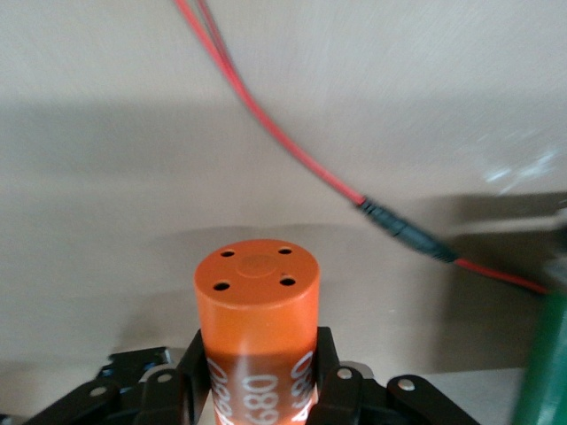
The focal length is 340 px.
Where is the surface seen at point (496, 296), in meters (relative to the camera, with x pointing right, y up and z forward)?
(0.119, -0.045, 0.192)

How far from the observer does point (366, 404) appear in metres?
0.106

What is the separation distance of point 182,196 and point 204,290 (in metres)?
0.063

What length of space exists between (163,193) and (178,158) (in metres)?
0.019

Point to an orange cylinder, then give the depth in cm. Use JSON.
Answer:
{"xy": [256, 292], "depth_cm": 11.4}

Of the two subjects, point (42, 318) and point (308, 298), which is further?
point (42, 318)

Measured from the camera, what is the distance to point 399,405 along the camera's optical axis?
0.332 ft

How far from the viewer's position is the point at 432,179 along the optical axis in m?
0.167

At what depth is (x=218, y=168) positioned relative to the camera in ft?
0.522

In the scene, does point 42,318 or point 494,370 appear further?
point 494,370

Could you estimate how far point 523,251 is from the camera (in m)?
0.182

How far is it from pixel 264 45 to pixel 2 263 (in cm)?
16.5

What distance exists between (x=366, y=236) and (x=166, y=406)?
118mm

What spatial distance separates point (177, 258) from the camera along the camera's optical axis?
0.174 m

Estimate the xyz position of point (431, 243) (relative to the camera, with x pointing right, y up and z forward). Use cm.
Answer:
(7.5, -1.4, 17.6)

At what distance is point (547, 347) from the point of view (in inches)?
5.16

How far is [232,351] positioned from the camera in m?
0.115

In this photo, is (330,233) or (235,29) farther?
(330,233)
